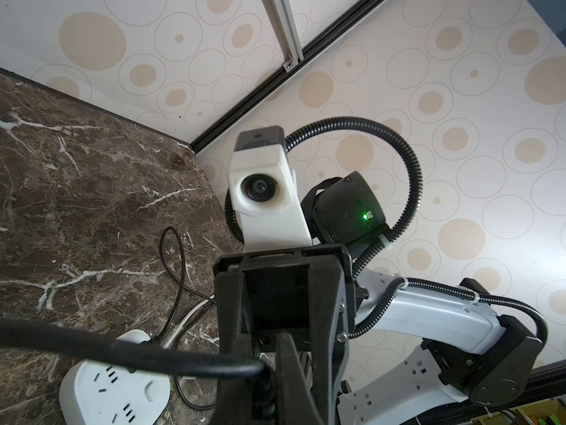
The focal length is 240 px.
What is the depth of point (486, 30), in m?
0.60
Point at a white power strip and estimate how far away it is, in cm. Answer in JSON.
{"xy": [104, 394], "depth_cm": 23.9}
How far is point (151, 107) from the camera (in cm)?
61.7
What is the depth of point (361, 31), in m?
0.70
